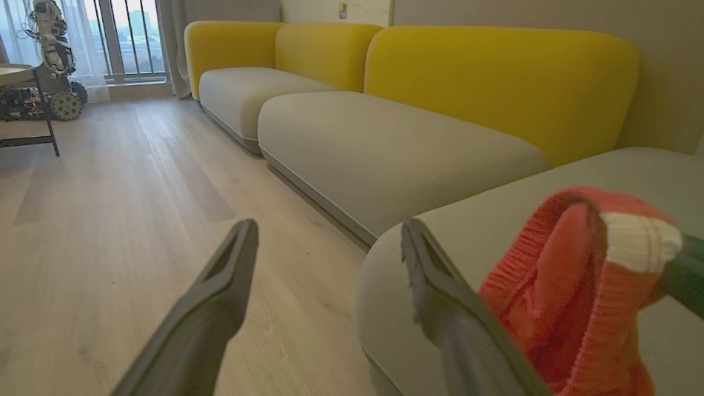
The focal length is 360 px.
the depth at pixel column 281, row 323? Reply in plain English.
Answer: 3 feet, roughly.
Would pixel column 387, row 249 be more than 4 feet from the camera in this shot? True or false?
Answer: False
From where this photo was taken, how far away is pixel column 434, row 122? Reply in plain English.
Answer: Maybe 4 feet.
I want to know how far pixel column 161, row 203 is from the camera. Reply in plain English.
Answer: 5 feet from the camera.
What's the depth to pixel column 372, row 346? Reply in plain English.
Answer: The camera is 2 feet from pixel column 372, row 346.
